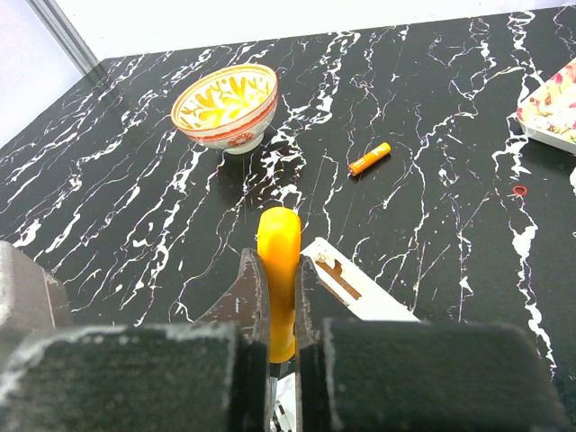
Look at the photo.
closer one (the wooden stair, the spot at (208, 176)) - No wooden stair visible.
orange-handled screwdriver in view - Yep.
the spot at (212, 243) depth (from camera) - 12.3 inches.
